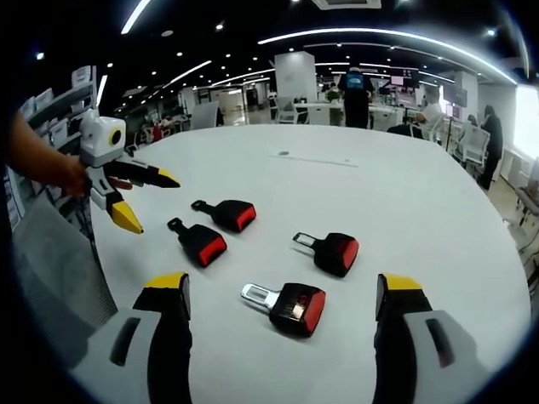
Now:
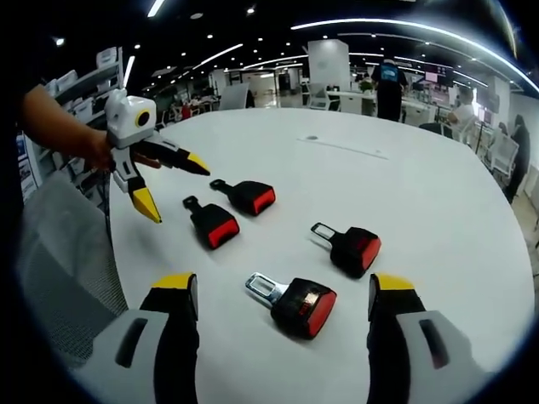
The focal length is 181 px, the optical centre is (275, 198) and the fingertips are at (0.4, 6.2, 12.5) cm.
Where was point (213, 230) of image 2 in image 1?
[202, 249]
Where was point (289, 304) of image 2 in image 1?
[283, 306]
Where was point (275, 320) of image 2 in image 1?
[273, 323]
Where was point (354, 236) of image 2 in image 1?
[333, 241]
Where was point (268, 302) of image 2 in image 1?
[265, 308]
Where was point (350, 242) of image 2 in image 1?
[330, 247]
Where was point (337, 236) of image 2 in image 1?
[318, 243]
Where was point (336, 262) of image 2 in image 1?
[320, 265]
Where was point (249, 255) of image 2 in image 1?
[240, 268]
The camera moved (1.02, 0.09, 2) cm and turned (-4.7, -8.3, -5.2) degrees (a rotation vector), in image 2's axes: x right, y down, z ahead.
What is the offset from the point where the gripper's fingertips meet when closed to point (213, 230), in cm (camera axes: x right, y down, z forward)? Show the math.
In image 1: (202, 249)
Lens distortion: too large to triangulate
Estimated depth ≈ 21.6 cm
Right of the camera ≈ -7.9 cm
Down from the camera ≈ 4.0 cm
From the fingertips = (right, down, depth) − fingertips = (-7.9, 4.0, 21.6) − (0.4, 6.2, 12.5) = (-8.3, -2.2, 9.1) cm
Between the fingers? no
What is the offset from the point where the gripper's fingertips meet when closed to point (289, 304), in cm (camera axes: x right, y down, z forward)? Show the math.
In image 1: (283, 306)
Lens distortion: too large to triangulate
Estimated depth ≈ 13.4 cm
Right of the camera ≈ 1.1 cm
Down from the camera ≈ 9.0 cm
From the fingertips = (right, down, depth) − fingertips = (1.1, 9.0, 13.4) − (0.4, 6.2, 12.5) = (0.7, 2.8, 0.9) cm
Between the fingers? no
